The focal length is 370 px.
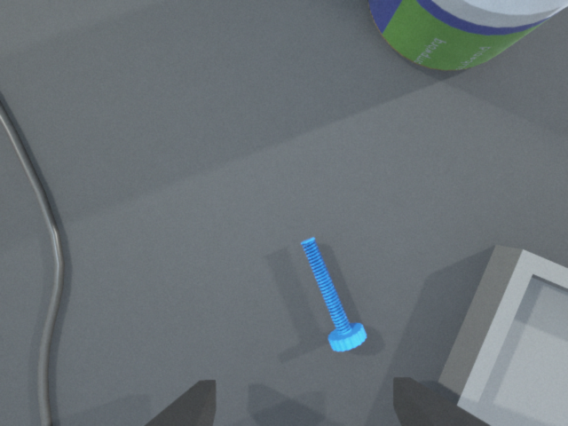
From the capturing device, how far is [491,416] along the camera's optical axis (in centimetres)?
15.1

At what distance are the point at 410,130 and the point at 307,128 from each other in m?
0.04

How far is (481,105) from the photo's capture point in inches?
6.00

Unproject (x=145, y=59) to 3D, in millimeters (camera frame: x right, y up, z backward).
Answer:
(-56, 62, -150)

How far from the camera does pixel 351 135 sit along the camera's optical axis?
0.15m

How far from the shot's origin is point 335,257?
0.15 m

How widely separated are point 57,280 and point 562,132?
213 millimetres

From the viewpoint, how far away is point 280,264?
15.2 centimetres

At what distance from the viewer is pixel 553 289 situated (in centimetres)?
15.1

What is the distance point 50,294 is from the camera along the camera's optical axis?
0.495ft

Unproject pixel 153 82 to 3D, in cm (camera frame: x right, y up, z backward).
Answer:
(-5.3, 5.3, -15.0)

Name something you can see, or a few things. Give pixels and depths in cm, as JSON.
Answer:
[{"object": "bolt", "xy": [343, 330], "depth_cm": 14.3}]

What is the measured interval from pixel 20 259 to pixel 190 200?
2.86 inches

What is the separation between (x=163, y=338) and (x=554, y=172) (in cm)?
17.4

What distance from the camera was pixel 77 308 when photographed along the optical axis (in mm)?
151
